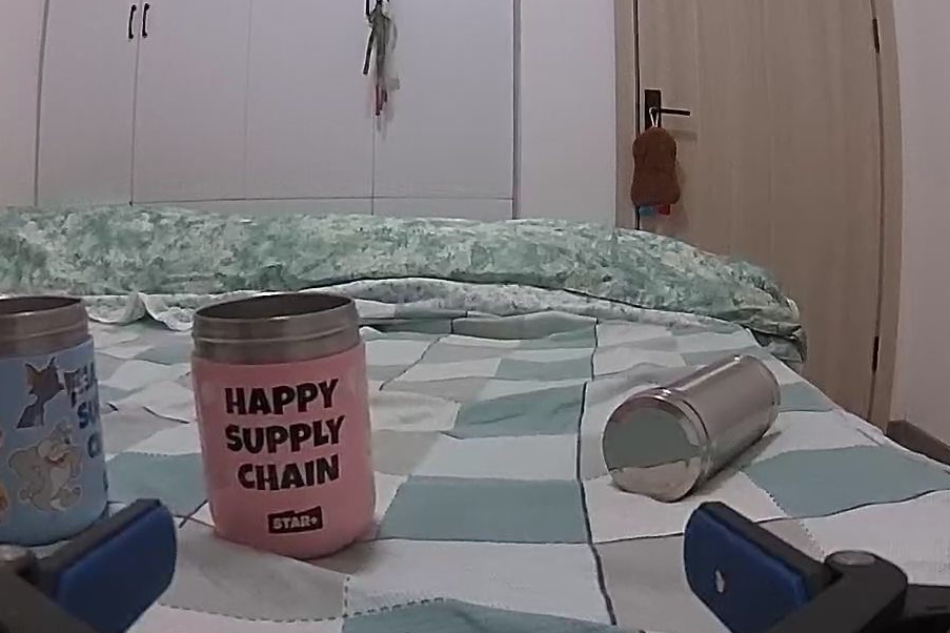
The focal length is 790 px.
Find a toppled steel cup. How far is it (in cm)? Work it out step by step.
Location: (689, 427)
Edge pixels: (674, 381), (711, 479)
Size in the image = sqrt((711 - 674)^2 + (479 - 381)^2) = 105 px
Physical size: about 5.9 cm
Depth = focal length * physical size / size in the image = 790 * 5.9 / 105 = 44.4 cm
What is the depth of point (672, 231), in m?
2.309
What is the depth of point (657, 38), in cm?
225.6
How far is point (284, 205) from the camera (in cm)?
247.6
